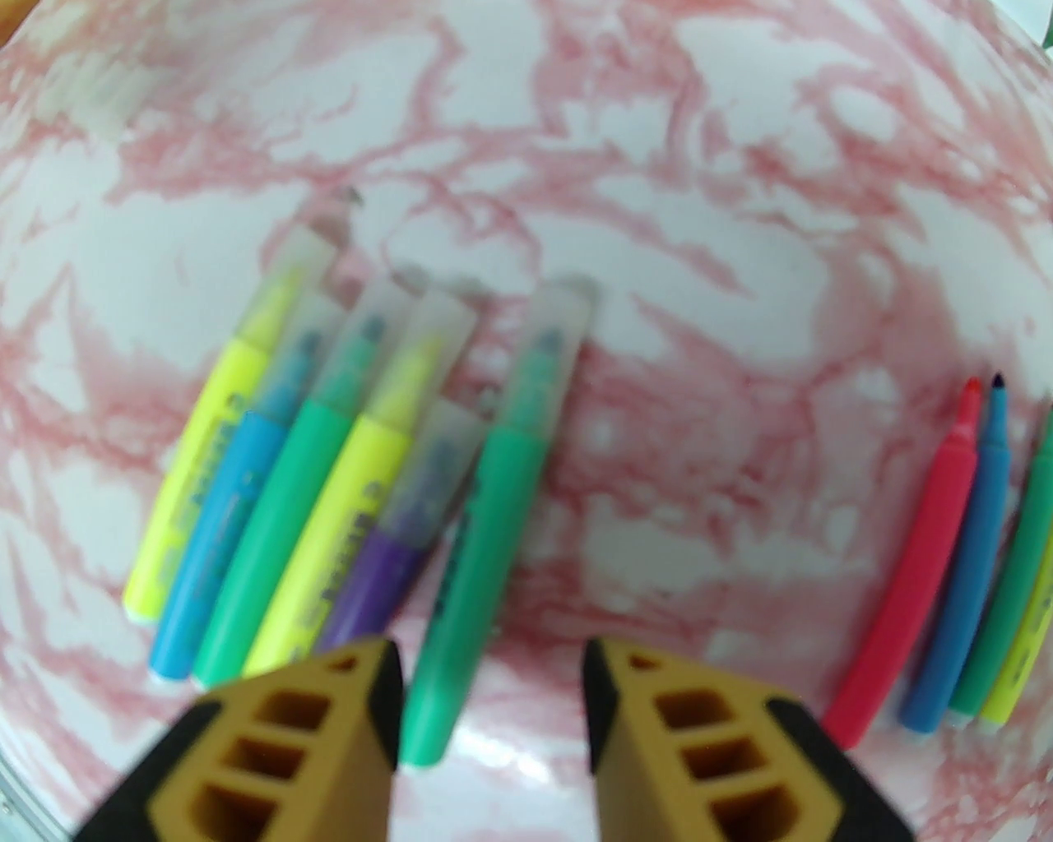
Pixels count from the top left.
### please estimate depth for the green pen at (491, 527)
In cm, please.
approximately 12.5 cm

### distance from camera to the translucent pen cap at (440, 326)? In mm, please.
approximately 134 mm

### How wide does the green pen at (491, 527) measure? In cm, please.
approximately 1.4 cm

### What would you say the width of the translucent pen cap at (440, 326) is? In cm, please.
approximately 1.4 cm

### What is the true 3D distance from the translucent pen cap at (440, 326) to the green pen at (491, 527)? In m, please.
approximately 0.050 m

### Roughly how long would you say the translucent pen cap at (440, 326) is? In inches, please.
approximately 1.4 in

